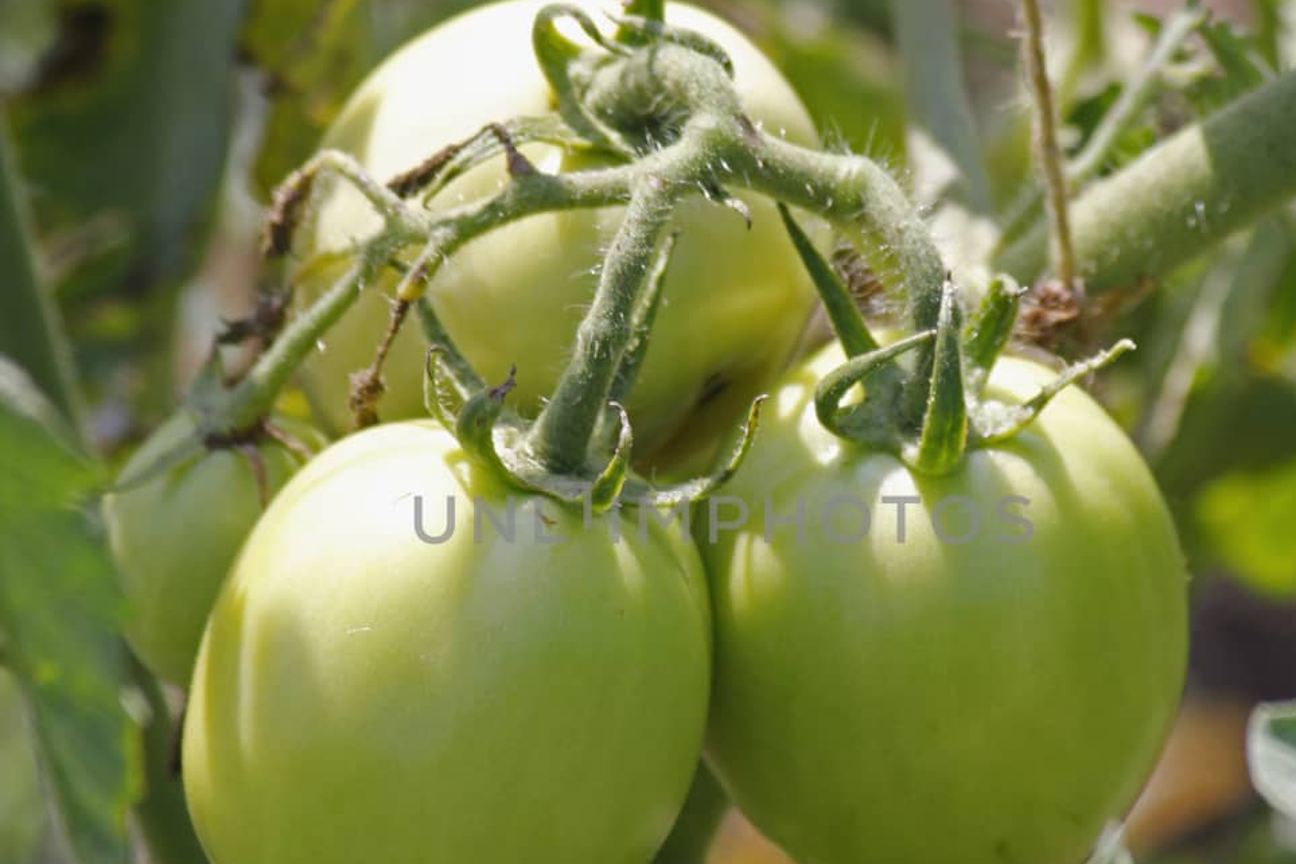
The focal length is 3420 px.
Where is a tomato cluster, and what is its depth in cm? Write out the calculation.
Position in the image: (635, 626)
Opposite edges: (136, 591), (1178, 617)
Size in pixels = √((1178 − 136)² + (617 − 591)²) = 1042 px
Actual size ≈ 10.9 cm
Distance from the camera = focal length × actual size ÷ size in pixels = 3420 × 10.9 ÷ 1042 = 35.8 cm
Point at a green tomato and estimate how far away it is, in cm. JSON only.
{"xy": [442, 713], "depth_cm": 34.4}
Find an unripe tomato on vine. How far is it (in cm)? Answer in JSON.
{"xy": [944, 648], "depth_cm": 35.5}
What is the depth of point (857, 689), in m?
0.36
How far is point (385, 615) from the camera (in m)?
0.35
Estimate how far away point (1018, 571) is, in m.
0.36
